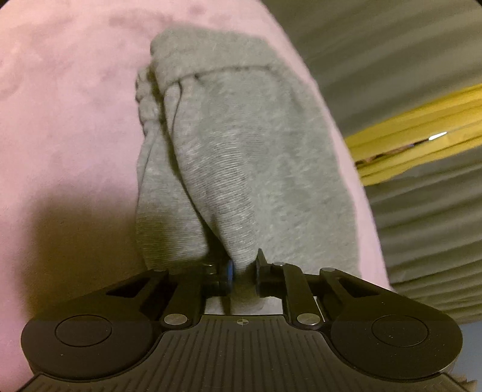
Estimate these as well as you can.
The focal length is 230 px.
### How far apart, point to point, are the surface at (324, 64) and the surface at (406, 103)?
419 mm.

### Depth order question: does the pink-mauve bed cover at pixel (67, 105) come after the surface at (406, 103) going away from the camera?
No.

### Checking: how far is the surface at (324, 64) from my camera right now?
850 mm.

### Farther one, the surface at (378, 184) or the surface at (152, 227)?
The surface at (378, 184).

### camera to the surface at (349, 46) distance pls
737 mm.

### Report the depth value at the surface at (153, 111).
133 mm.

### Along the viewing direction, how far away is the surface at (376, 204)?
1105 mm.

